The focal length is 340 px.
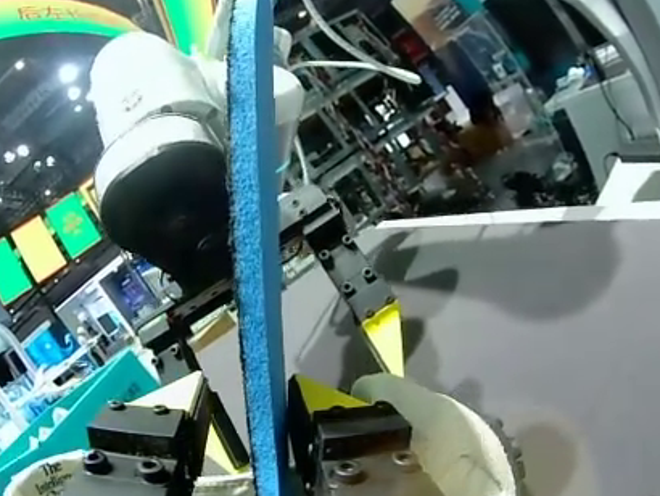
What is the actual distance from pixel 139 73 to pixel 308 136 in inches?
88.67

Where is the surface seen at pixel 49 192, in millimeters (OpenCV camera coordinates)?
(-5395, -1137, 4924)

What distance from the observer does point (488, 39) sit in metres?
1.61

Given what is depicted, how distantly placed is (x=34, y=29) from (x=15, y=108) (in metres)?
1.84

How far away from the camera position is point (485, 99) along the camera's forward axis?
3.39 m

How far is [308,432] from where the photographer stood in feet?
0.28

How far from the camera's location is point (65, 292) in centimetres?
499.3

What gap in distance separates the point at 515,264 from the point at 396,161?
2.46 meters

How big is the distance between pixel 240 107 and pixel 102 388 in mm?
524

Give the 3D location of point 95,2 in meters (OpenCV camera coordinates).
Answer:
(-3.136, -3.661, 3.077)

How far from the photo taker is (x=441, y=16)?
380.6 centimetres

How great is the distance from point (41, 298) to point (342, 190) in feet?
19.81

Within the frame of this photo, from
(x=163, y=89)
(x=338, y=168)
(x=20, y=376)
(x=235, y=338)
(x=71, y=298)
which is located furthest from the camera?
(x=71, y=298)

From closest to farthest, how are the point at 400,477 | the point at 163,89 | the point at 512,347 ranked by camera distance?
1. the point at 400,477
2. the point at 163,89
3. the point at 512,347

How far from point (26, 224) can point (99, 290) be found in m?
2.08

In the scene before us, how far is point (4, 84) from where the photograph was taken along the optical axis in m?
2.67

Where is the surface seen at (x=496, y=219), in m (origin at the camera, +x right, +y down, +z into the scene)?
(0.248, -0.041, 0.460)

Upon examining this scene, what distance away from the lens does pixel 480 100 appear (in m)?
3.45

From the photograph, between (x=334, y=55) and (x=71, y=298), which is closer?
(x=334, y=55)

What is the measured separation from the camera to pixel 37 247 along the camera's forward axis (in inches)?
185.74

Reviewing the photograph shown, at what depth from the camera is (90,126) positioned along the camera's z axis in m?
4.59

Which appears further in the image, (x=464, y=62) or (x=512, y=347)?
(x=464, y=62)

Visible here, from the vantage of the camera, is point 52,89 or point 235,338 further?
point 52,89
